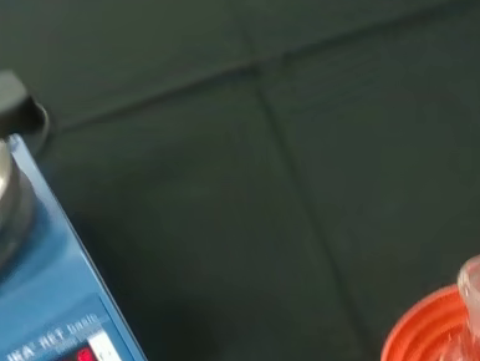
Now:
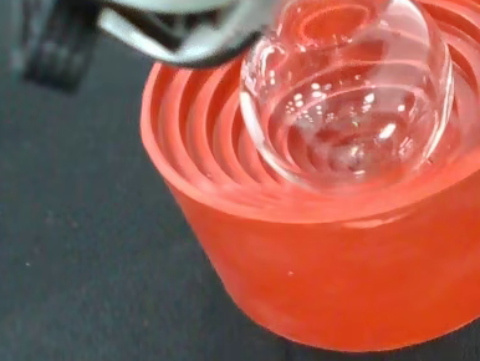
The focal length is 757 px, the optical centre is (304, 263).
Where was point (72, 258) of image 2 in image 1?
out of view
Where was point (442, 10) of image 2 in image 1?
out of view
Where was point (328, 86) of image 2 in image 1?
out of view
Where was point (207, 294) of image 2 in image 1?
out of view
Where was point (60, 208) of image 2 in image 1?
out of view
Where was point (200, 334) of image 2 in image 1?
out of view
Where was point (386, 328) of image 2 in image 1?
out of view
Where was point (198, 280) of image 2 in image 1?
out of view
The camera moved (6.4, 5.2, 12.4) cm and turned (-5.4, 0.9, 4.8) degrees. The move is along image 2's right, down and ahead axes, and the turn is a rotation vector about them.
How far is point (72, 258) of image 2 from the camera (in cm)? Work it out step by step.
Match in image 1: out of view, so can't triangulate
Depth ≈ 22.3 cm
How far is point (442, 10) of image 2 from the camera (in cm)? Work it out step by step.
Match in image 1: out of view, so can't triangulate
Depth ≈ 18.4 cm
